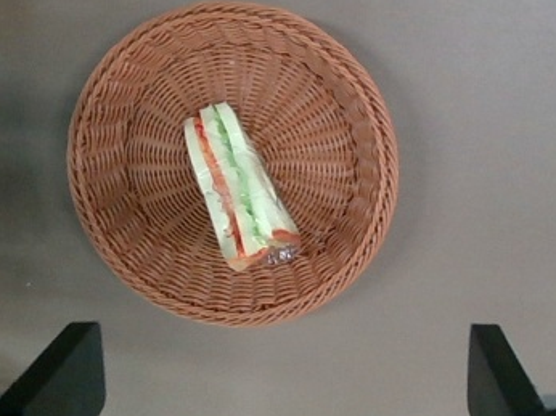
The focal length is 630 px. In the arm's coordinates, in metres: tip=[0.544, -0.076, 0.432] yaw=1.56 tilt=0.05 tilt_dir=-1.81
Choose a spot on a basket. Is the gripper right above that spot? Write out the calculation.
Basket: at (312, 113)
Spot straight below the gripper: (344, 121)
Offset right in the image: about -0.029 m
Offset up in the image: about 0.008 m
Image right, in the arm's axes = (cos(yaw), sin(yaw)) = (cos(1.56), sin(1.56)) = (0.011, 1.000)
Image up, in the arm's axes = (-sin(yaw), cos(yaw)) = (-1.000, 0.011)
Move = offset right * image right + offset up * image up = -0.029 * (0.011, 1.000) + 0.008 * (-1.000, 0.011) = (-0.008, -0.029) m
Target = tip + move = (0.544, -0.076) + (-0.008, -0.029) = (0.536, -0.105) m
Length of the move = sqrt((-0.008)^2 + (-0.029)^2) = 0.030 m
Lined up (within 0.02 m)? 0.030 >= 0.02, so no
